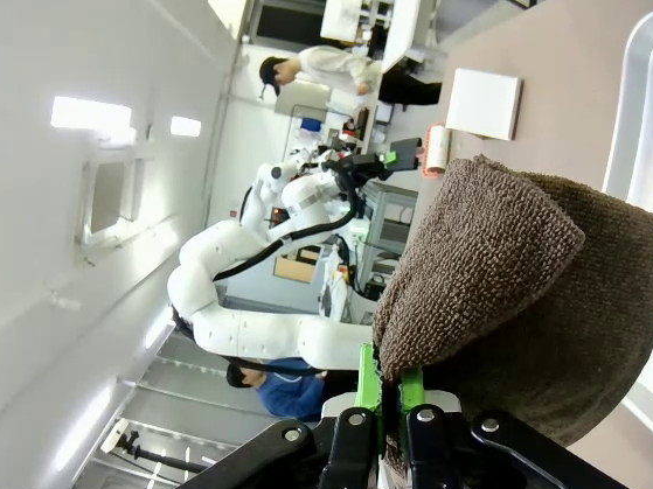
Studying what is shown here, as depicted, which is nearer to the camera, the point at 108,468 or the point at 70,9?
the point at 70,9

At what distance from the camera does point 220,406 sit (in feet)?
12.394

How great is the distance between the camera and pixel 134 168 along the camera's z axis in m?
3.198

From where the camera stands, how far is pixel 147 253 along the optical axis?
12.504ft

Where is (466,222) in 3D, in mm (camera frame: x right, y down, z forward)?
(40, -6, 118)

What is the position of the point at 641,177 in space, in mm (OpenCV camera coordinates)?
(305, -64, 329)

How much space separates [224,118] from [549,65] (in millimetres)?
5319

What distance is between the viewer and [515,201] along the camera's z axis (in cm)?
11.0

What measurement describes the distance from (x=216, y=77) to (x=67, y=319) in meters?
3.549

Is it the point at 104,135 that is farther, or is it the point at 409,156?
the point at 104,135

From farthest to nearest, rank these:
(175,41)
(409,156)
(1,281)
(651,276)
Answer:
(175,41) → (1,281) → (409,156) → (651,276)

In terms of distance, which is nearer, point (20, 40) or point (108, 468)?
point (20, 40)

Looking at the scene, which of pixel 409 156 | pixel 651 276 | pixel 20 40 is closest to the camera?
pixel 651 276

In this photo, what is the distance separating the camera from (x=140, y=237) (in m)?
3.570

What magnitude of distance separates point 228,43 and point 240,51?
1.162 ft

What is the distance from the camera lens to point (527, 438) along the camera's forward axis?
0.086 meters

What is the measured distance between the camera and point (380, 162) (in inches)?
40.48

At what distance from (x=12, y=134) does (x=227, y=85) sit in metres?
4.027

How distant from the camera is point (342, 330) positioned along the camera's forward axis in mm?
922

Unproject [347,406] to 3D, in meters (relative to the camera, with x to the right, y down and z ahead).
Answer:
(0.006, 0.044, 0.110)

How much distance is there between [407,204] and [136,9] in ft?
7.819

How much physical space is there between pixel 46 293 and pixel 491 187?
2.696 meters

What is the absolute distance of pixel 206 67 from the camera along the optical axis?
14.459ft
